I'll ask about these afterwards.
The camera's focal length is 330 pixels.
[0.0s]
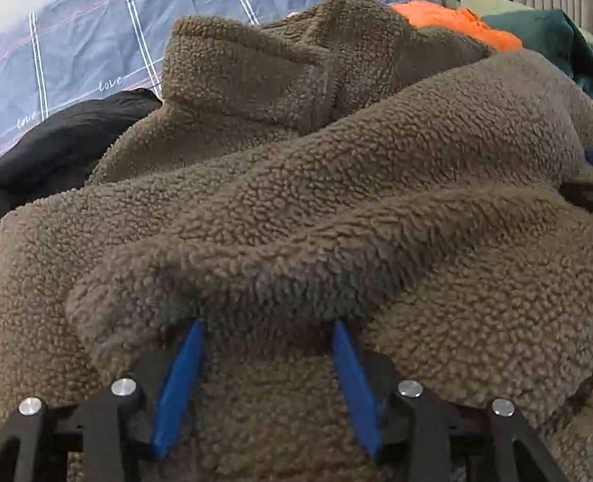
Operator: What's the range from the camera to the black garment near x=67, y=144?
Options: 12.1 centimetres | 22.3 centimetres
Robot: 22.3 centimetres
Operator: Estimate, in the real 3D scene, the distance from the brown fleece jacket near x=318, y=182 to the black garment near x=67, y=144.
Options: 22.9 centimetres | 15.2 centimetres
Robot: 22.9 centimetres
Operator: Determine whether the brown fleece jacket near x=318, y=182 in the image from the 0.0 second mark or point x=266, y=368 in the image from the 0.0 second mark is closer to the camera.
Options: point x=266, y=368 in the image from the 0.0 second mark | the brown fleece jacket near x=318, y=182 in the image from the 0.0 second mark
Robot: point x=266, y=368 in the image from the 0.0 second mark
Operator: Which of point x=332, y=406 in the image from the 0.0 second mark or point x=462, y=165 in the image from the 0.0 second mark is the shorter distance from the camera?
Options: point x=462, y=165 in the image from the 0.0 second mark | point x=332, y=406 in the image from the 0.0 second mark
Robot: point x=332, y=406 in the image from the 0.0 second mark
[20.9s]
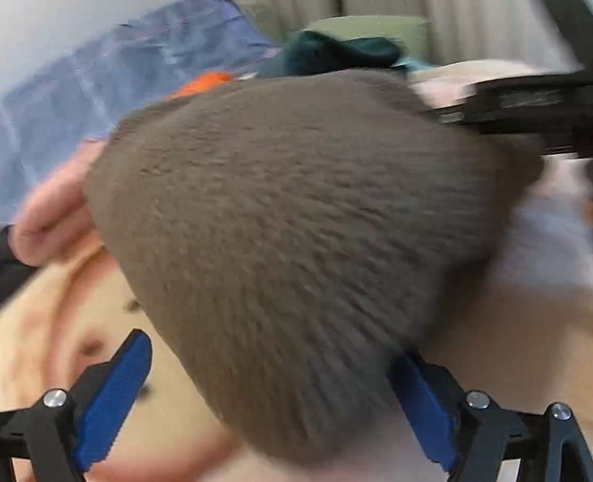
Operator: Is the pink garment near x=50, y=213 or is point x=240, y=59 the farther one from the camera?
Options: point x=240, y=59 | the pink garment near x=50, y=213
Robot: point x=240, y=59
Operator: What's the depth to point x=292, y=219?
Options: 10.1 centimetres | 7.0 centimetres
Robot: 10.1 centimetres
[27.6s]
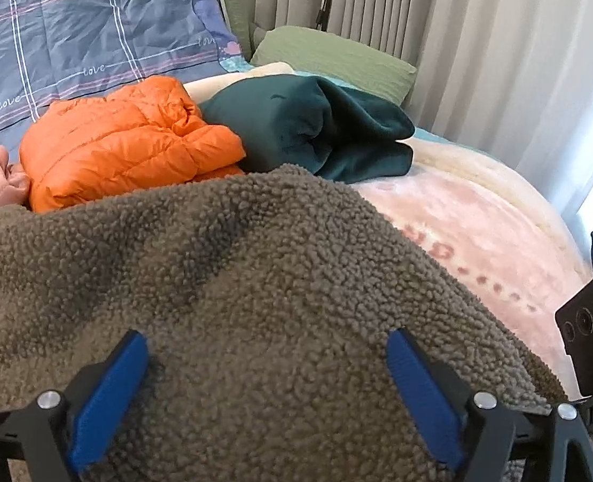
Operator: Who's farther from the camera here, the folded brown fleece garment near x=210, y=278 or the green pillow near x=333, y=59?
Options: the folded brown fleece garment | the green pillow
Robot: the green pillow
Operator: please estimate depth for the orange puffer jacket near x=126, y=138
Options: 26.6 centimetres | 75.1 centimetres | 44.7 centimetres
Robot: 26.6 centimetres
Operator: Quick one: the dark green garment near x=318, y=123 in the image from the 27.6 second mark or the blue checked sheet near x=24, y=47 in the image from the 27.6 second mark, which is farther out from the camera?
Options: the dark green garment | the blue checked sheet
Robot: the blue checked sheet
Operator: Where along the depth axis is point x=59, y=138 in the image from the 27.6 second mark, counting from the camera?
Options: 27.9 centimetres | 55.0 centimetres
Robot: 27.9 centimetres
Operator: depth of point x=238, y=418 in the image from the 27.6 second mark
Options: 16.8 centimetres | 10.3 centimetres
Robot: 10.3 centimetres
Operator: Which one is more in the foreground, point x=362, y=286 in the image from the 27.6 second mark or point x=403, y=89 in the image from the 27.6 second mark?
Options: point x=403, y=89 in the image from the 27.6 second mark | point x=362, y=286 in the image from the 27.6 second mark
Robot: point x=362, y=286 in the image from the 27.6 second mark
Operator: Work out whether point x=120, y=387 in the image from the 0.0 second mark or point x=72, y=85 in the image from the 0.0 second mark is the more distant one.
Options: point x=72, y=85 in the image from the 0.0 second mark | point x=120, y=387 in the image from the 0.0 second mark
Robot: point x=72, y=85 in the image from the 0.0 second mark
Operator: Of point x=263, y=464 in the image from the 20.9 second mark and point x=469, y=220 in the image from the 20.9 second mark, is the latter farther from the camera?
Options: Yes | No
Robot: No
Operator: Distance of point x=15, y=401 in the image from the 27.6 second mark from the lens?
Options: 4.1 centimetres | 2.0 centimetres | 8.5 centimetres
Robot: 8.5 centimetres
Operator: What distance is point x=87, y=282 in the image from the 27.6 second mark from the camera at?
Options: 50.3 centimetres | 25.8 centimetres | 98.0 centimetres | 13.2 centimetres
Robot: 13.2 centimetres
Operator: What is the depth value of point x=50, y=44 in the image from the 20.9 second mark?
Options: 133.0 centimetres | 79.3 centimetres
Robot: 79.3 centimetres
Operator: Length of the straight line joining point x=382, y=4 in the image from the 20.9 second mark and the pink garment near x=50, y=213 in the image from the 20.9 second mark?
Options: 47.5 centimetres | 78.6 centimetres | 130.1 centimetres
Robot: 130.1 centimetres
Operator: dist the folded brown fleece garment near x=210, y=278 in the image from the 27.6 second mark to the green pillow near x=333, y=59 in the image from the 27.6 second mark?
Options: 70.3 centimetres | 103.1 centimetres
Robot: 103.1 centimetres
